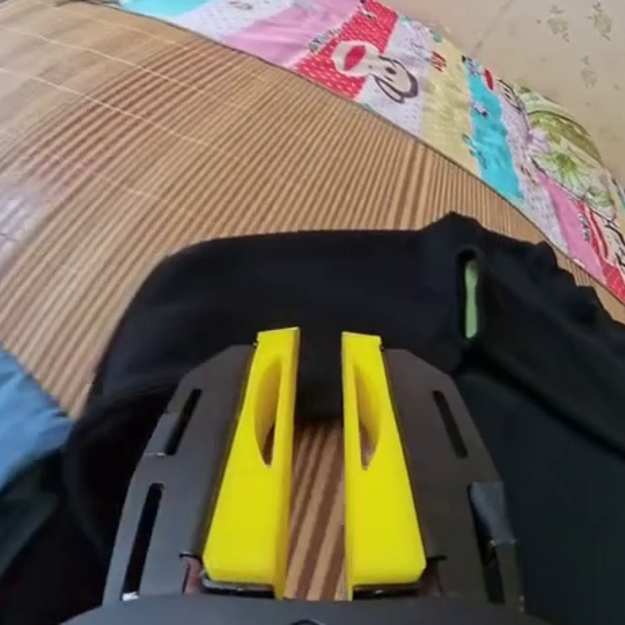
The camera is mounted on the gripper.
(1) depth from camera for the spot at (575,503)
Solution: The spot at (575,503) sits about 26.1 cm away.
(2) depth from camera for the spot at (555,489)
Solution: The spot at (555,489) sits about 26.0 cm away.
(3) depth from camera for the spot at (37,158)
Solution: The spot at (37,158) sits about 23.9 cm away.
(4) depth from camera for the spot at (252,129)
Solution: The spot at (252,129) sits about 33.8 cm away.
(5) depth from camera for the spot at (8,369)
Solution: The spot at (8,369) sits about 14.9 cm away.
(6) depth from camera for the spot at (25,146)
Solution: The spot at (25,146) sits about 23.9 cm away.
